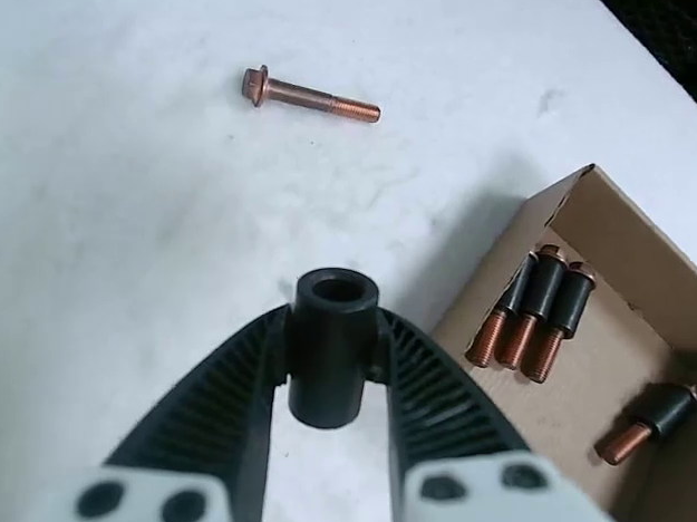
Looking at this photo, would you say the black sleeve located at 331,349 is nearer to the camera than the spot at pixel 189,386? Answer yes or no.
No
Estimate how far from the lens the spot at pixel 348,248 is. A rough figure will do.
10 inches
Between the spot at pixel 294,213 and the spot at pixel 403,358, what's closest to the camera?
The spot at pixel 403,358
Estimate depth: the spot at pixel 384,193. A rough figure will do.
10 inches
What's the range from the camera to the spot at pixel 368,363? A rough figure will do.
5 inches
